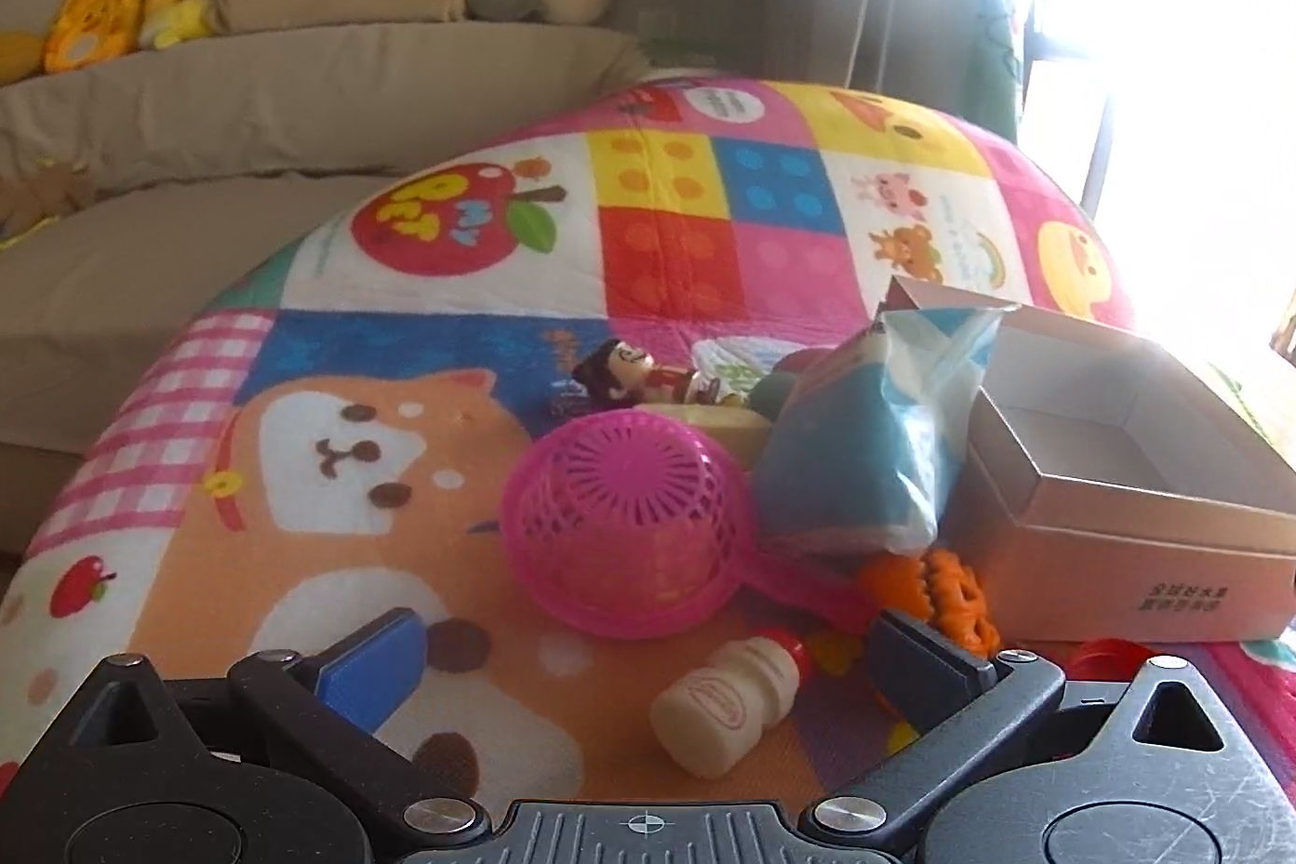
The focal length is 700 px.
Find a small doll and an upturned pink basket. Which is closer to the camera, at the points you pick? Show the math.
Small doll: pixel (631, 380), depth ≈ 30.6 cm
Upturned pink basket: pixel (623, 525), depth ≈ 19.1 cm
Comparison: 19.1 < 30.6
Closer to the camera: upturned pink basket
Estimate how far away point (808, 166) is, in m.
0.53
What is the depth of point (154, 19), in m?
0.90
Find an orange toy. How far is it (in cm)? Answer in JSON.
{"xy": [930, 590], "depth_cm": 18.3}
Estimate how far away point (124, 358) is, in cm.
57.2
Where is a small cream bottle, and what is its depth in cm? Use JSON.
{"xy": [728, 706], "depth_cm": 16.3}
